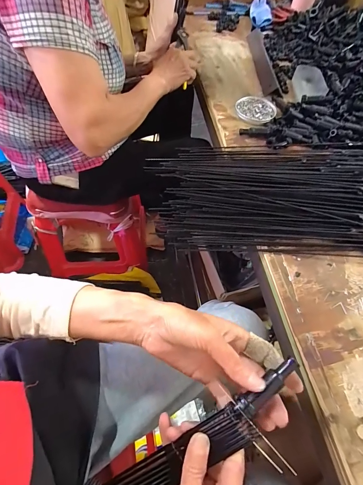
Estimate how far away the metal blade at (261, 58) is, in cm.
74.2
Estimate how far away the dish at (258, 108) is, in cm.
62.2
